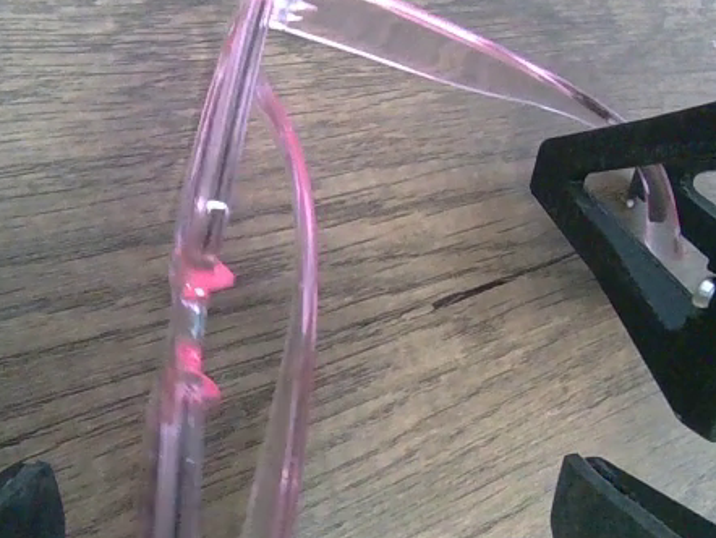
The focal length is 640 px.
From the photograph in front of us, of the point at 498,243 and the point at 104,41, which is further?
the point at 498,243

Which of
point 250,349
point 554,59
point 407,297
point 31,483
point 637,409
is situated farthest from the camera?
point 554,59

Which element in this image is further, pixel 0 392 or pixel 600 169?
pixel 600 169

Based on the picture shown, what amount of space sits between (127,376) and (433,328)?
0.242 ft

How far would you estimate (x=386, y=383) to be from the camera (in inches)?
5.89

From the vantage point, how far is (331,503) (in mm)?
137

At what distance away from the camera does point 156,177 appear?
0.446 ft

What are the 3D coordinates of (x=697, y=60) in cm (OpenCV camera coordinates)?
(12.2, -7.5, 23.7)

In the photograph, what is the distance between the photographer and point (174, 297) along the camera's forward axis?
0.132 meters

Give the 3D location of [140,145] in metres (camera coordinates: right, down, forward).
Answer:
(-0.048, -0.027, 0.136)

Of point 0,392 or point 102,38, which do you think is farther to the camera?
point 102,38

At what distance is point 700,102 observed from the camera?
0.761ft

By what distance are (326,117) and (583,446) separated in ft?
0.357

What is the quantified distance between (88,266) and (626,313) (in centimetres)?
11.5

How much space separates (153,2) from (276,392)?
0.095 metres

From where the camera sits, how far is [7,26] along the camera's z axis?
5.06 inches

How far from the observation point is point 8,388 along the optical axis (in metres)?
0.113

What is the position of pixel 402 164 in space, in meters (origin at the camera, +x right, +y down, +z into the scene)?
(0.011, -0.027, 0.167)

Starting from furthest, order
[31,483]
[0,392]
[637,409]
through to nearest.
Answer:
[637,409] → [0,392] → [31,483]

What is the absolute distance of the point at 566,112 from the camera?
20.0 centimetres

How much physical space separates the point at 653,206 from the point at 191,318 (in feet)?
0.468

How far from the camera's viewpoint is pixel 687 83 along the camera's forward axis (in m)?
0.231

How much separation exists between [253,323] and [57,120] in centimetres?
6.0
